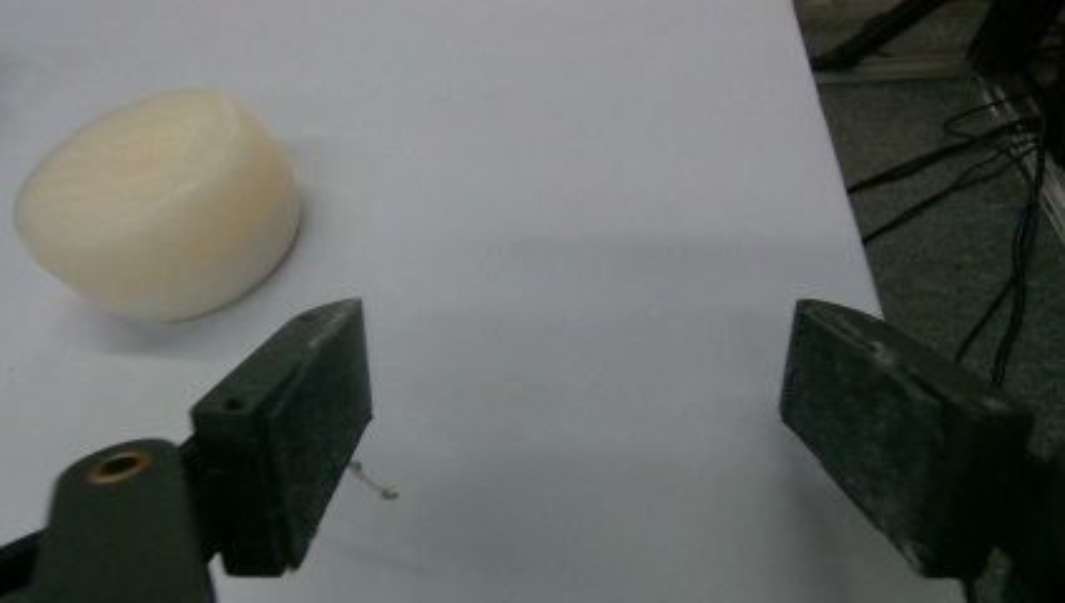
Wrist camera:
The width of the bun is 6.0 centimeters.
